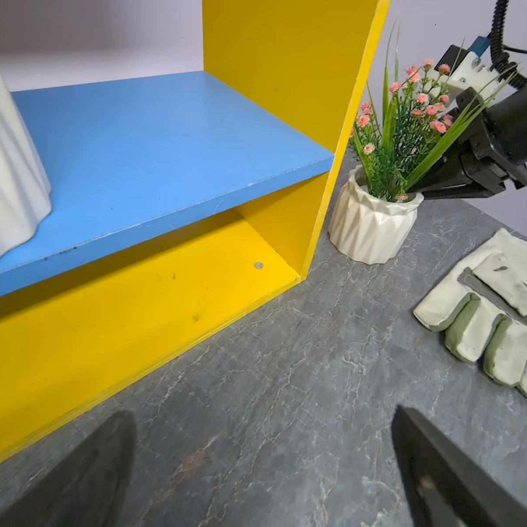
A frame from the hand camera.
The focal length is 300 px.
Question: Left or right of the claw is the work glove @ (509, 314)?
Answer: right

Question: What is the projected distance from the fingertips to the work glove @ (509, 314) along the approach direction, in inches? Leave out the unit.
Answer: 7.9

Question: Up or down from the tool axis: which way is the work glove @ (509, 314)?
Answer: down

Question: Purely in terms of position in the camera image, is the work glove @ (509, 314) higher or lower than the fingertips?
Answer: higher

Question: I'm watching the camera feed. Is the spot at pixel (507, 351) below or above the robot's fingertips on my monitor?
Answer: above

